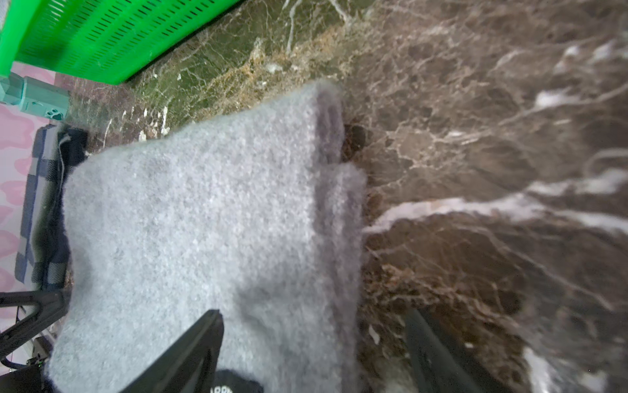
As shown by the wrist cam, the gripper reaches the green basket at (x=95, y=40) in aim by moving up.
The forward distance from the fingertips along the gripper's pointing direction to the green basket is 17.6cm.
From the hand's current position, the green basket is to the left.
